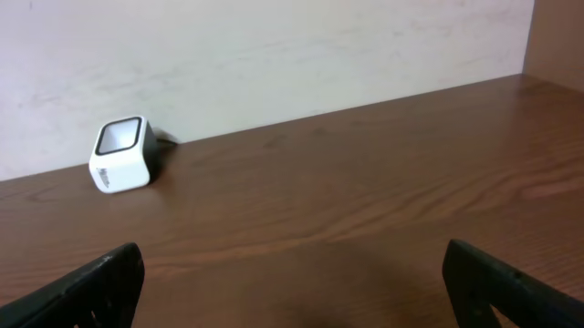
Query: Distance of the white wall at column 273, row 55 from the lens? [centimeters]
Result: Approximately 52.1 centimeters
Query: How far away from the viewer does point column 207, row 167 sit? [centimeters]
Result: Approximately 48.8 centimeters
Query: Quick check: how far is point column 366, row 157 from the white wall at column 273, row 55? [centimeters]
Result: Approximately 24.7 centimeters
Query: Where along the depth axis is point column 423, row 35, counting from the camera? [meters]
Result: Approximately 0.528 meters
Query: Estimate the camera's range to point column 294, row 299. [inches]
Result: Approximately 10.1 inches
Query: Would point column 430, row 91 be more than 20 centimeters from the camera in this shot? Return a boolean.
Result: True
